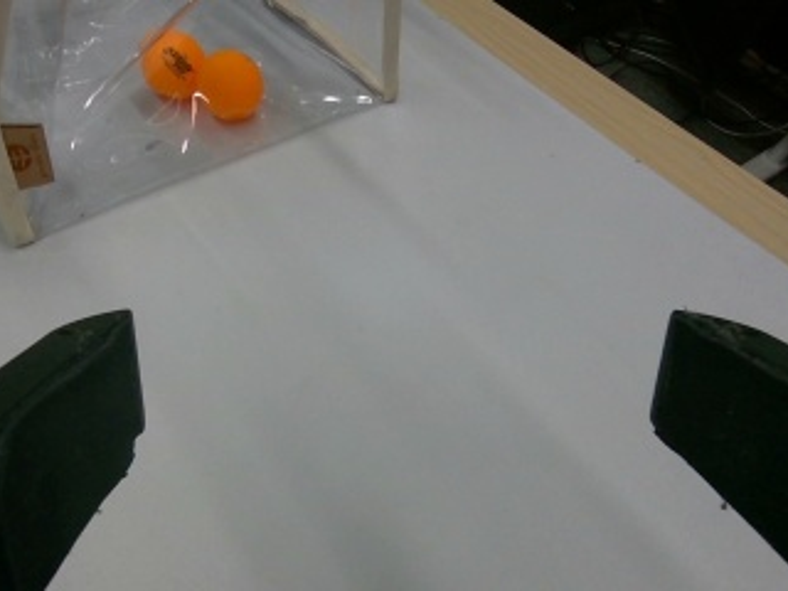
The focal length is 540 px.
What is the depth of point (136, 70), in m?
0.356
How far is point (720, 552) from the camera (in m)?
0.216
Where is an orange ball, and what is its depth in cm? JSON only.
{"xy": [230, 75], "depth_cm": 31.7}
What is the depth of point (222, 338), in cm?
25.0
